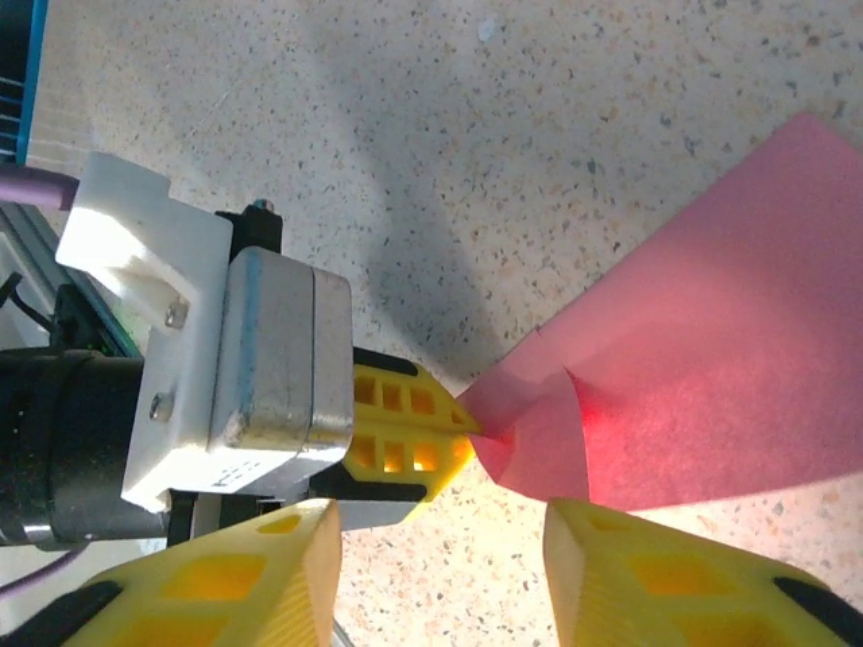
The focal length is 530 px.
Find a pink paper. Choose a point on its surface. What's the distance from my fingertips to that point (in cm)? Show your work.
Where the fingertips would meet: pixel (441, 524), depth ≈ 9.3 cm
Pink paper: pixel (708, 357), depth ≈ 16.5 cm
Ahead = object depth - fingertip depth = 16.5 - 9.3 = 7.2 cm
Right of the fingertips ≈ 8.5 cm
Down from the fingertips ≈ -2.6 cm
Straight-line distance = sqrt(ahead^2 + right^2 + down^2) = sqrt(7.2^2 + 8.5^2 + (-2.6)^2) = 11.4 cm
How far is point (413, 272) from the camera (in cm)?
23.3
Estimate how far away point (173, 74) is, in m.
0.344
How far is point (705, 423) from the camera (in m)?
0.166
